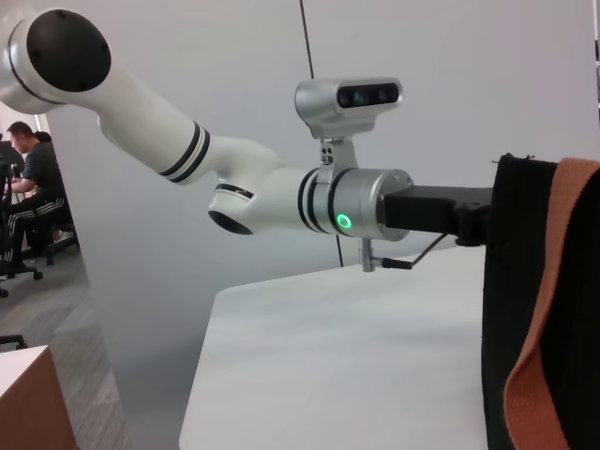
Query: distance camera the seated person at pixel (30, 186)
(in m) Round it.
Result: 4.28 m
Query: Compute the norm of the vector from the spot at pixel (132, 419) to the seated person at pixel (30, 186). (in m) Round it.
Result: 3.86 m
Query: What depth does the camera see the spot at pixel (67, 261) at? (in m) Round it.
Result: 4.18 m
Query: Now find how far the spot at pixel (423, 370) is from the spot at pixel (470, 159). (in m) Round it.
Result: 0.44 m
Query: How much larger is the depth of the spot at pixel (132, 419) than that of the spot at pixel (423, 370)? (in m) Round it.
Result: 0.41 m
